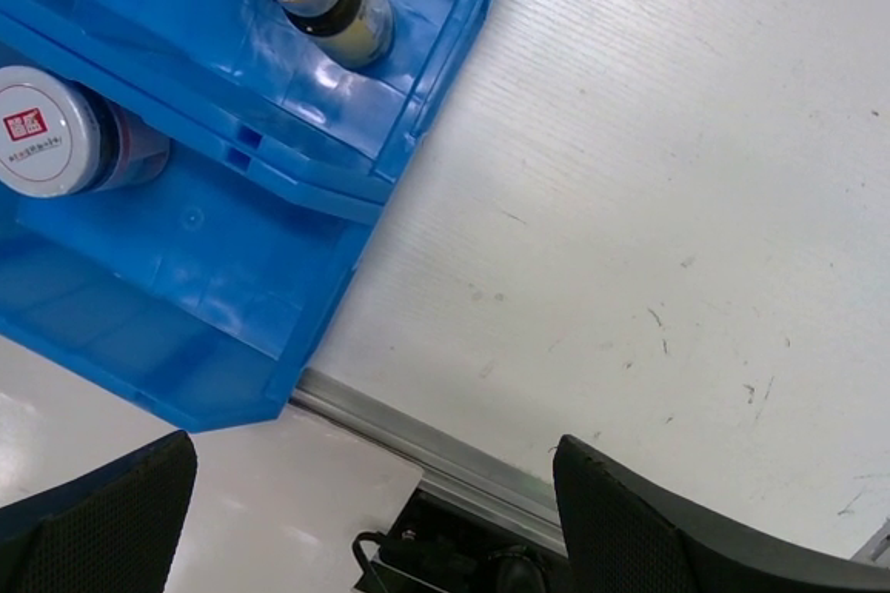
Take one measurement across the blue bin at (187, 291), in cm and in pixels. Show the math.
Physical size ≈ 23.8 cm
Edges: (194, 30), (194, 430)
Size in pixels = 430 - 30 = 400 px
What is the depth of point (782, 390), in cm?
40.0
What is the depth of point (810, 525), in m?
0.433
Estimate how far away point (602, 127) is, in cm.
35.5
